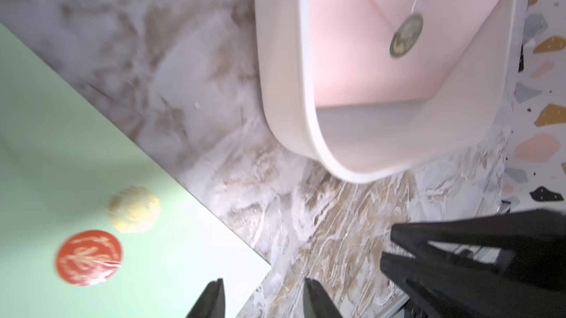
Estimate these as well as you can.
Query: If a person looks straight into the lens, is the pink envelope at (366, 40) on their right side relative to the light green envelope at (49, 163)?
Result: No.
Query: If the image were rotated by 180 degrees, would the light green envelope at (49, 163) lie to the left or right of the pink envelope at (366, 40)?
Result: Right.
